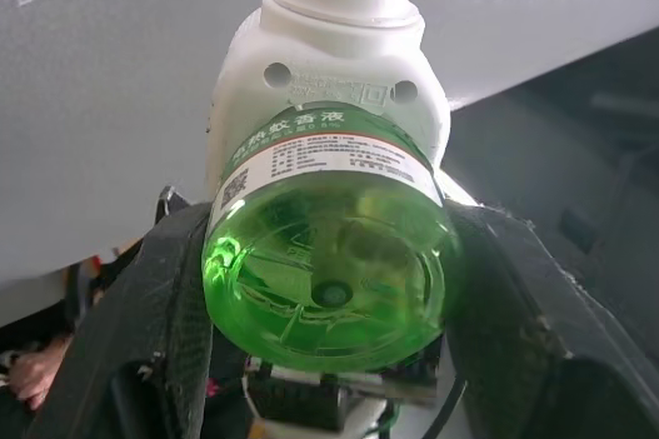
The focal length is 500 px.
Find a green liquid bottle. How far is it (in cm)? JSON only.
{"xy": [328, 245], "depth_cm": 7.7}
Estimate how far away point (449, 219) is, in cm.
7.7
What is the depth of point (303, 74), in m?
0.09
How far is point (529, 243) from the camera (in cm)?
7.3
